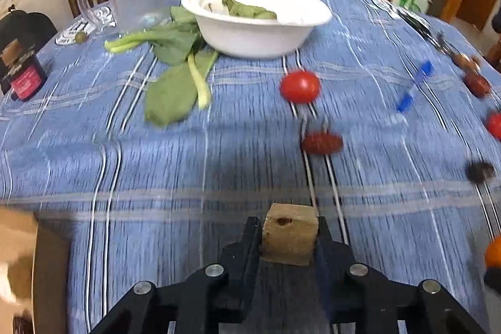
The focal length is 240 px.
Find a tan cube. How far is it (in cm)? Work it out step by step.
Pixel: (289, 233)
Edge pixels: (262, 231), (317, 237)
Span in the image = sqrt((317 - 262)^2 + (237 - 231)^2) = 55 px
Real span: about 2.5 cm
Depth = focal length * real span / span in the image = 240 * 2.5 / 55 = 10.9 cm
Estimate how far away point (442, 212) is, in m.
0.153
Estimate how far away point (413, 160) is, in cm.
17.6
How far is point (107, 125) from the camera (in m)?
0.154
